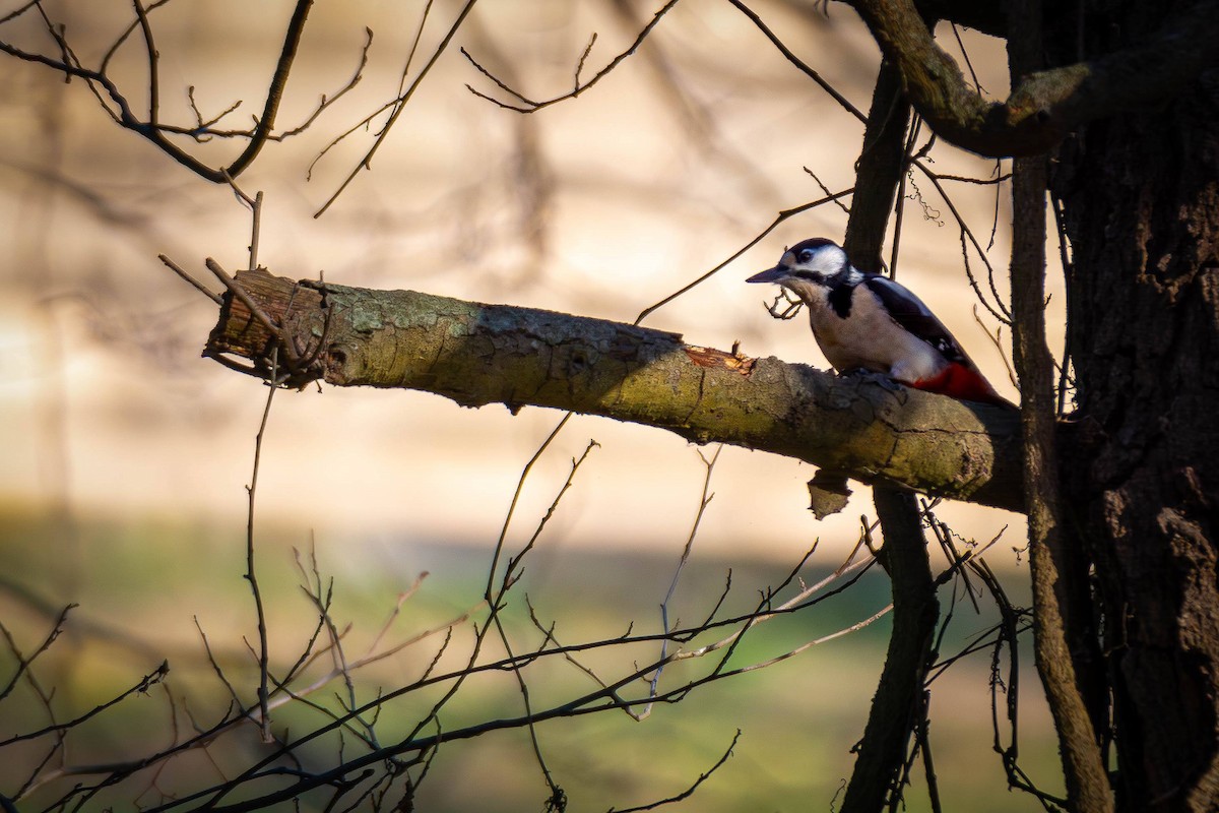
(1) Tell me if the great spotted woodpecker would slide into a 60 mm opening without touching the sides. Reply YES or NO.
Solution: NO.
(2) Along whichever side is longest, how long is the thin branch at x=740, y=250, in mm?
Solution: Approximately 181 mm.
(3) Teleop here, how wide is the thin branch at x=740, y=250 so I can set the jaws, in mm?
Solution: Approximately 4 mm.
